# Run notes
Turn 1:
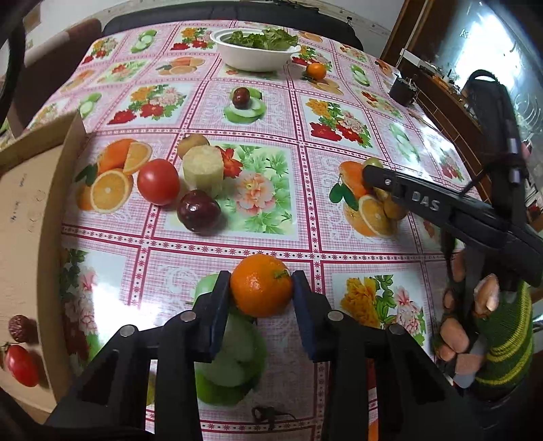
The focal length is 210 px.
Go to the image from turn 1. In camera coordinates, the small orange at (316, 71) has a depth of 28.0 centimeters.
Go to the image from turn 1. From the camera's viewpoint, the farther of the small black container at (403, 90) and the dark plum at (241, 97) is the small black container.
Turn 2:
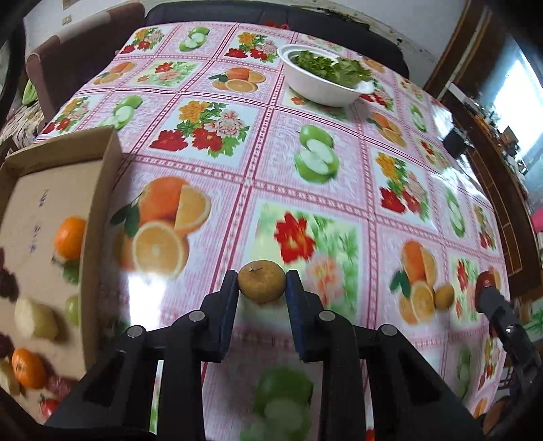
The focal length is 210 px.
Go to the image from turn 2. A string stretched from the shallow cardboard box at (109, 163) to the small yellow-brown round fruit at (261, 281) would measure 15.3 centimeters.
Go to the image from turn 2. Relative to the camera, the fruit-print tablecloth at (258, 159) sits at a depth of 19.2 centimeters.
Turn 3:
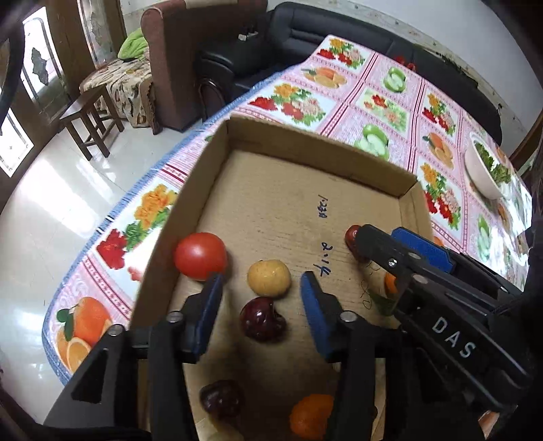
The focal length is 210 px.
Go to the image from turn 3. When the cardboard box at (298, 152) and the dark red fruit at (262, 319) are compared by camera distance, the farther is the cardboard box.
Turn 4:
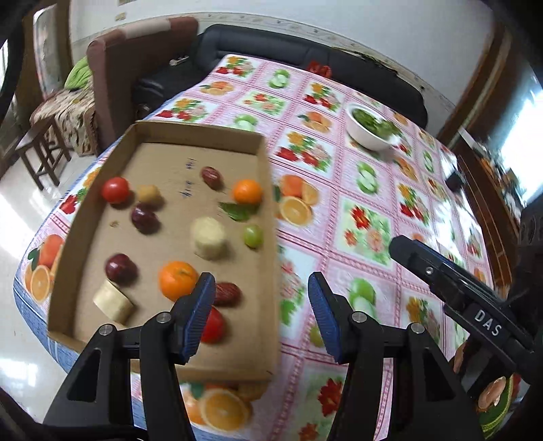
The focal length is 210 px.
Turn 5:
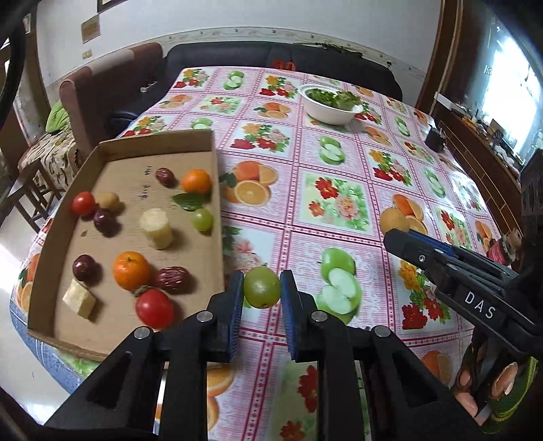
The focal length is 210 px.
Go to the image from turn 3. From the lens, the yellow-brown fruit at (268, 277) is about 12.6 centimeters away.
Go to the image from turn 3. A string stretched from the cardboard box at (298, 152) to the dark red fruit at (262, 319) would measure 14.9 centimeters.
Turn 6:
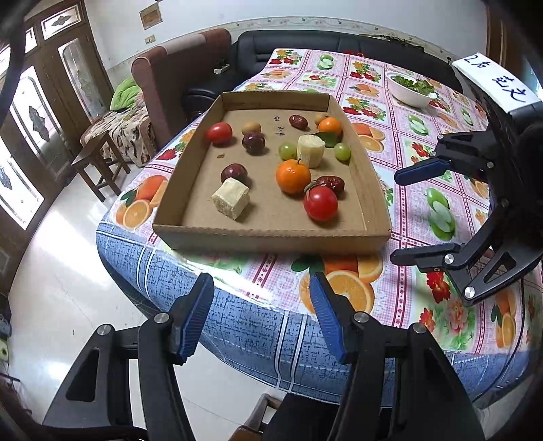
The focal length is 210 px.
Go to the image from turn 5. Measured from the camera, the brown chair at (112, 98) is 95.1 centimeters away.
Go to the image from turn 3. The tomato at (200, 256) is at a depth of 12.2 centimeters.
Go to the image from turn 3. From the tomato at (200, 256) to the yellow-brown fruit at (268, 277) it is 4.4 centimeters.
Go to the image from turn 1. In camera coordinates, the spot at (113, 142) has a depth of 17.0 centimeters.
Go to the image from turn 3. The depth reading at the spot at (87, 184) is 112.8 centimeters.
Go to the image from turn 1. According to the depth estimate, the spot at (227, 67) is 27.6 centimeters from the camera.
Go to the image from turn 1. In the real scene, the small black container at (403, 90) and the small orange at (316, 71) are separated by 23.6 centimeters, point to point.
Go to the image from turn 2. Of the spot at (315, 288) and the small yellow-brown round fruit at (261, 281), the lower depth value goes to the small yellow-brown round fruit at (261, 281).
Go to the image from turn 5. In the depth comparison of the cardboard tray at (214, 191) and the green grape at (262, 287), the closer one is the green grape.
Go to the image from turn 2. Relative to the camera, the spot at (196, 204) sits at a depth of 16.2 centimeters.
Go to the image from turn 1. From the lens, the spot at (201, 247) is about 13.9 centimeters away.
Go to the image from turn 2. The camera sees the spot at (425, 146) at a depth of 28.3 centimeters.
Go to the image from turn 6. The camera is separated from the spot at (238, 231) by 15.6 centimeters.
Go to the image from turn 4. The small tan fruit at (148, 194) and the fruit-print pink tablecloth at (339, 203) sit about 25.8 centimeters from each other.
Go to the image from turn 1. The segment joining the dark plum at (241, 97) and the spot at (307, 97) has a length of 10.8 centimeters.
